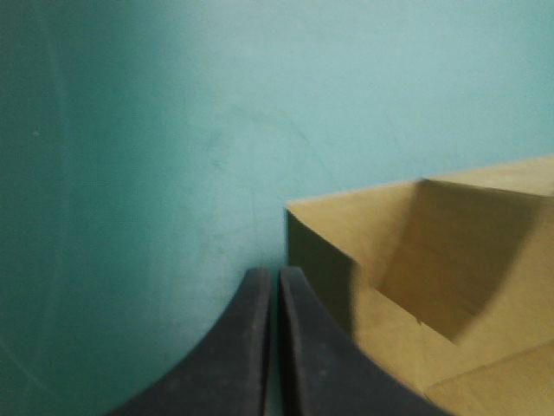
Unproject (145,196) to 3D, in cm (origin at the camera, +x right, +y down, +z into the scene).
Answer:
(-10.8, 0.8, 36.1)

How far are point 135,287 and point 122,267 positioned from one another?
0.019 meters

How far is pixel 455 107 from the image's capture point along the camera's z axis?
460mm

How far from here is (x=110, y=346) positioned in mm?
313

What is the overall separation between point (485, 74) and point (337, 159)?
0.217m

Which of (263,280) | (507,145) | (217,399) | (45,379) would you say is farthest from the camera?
(507,145)

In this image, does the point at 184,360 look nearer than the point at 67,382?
Yes

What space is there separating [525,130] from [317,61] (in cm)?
23.5

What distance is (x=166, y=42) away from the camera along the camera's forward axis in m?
0.424

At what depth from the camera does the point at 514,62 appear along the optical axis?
50.2 centimetres

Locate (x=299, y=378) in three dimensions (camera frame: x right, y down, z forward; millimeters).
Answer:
(4, 30, 68)

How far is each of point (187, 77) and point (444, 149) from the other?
0.265 metres

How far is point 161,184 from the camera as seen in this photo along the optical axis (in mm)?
367

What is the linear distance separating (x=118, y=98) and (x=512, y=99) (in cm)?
41.4

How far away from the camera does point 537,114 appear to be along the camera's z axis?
1.562 ft

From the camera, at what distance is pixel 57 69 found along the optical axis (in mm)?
390

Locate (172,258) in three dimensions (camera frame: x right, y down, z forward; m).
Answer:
(-0.081, 0.058, 0.345)

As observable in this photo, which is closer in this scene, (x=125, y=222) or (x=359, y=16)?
(x=125, y=222)

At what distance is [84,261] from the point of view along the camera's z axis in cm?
33.2

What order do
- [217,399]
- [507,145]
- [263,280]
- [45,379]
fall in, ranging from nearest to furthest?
[217,399] → [263,280] → [45,379] → [507,145]

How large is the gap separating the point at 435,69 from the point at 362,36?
8.9 centimetres

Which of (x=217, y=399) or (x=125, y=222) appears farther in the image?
(x=125, y=222)

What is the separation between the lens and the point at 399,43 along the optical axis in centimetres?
48.3
